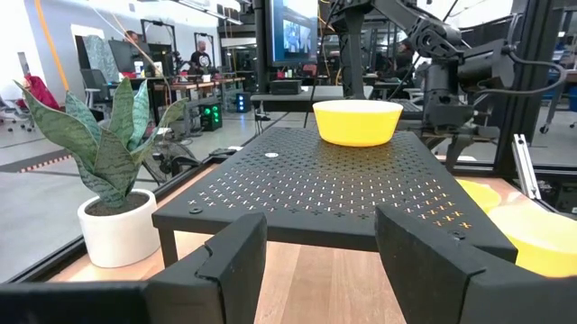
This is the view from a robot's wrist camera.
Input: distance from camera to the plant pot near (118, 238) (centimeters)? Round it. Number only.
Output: 37
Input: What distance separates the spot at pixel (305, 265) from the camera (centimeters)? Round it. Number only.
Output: 39
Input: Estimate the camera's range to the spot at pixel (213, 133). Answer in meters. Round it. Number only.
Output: 3.59
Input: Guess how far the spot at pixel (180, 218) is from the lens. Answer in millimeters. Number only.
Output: 203
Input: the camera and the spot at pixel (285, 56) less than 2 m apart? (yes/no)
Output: Yes
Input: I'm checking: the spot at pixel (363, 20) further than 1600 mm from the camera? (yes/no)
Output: No
